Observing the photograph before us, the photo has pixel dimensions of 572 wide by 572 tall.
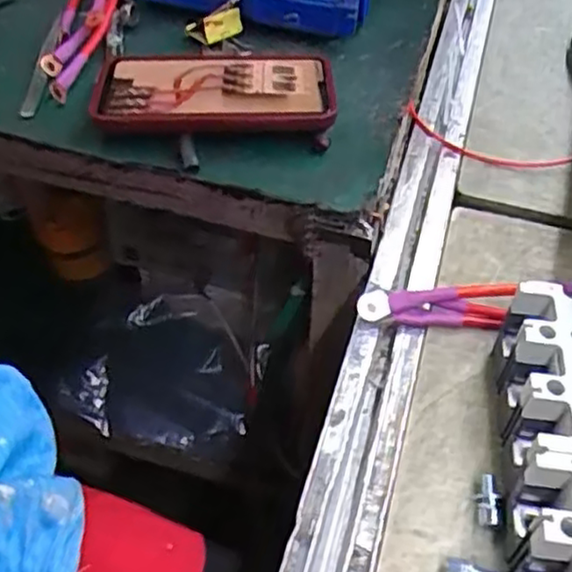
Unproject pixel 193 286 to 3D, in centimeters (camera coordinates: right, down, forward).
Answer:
(-11.3, 0.0, 86.3)

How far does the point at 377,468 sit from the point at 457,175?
22.2 cm

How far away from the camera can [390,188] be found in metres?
0.480

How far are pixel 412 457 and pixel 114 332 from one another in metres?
0.563

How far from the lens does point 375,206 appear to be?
43.6 centimetres

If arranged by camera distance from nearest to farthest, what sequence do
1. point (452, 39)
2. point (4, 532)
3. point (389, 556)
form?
point (4, 532) < point (389, 556) < point (452, 39)

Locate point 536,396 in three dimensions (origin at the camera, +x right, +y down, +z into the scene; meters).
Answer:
(0.112, 0.050, 0.315)

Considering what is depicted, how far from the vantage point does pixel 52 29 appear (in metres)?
0.528

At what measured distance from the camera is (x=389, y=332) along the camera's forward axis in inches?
16.27

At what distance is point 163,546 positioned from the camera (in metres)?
0.448

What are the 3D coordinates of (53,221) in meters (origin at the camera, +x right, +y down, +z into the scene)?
(-0.284, -0.079, 0.858)

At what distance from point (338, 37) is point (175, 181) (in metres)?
0.196

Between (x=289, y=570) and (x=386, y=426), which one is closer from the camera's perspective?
(x=289, y=570)

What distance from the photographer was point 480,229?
45.3 cm

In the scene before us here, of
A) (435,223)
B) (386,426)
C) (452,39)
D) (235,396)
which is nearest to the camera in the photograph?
(386,426)

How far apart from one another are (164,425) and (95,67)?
0.416 metres

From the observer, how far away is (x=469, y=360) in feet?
1.284

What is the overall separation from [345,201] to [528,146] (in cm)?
17.0

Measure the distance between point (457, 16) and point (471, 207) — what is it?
0.235 m

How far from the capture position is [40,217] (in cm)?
88.5

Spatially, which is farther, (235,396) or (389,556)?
(235,396)

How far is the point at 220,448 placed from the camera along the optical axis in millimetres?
792

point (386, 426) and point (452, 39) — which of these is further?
point (452, 39)
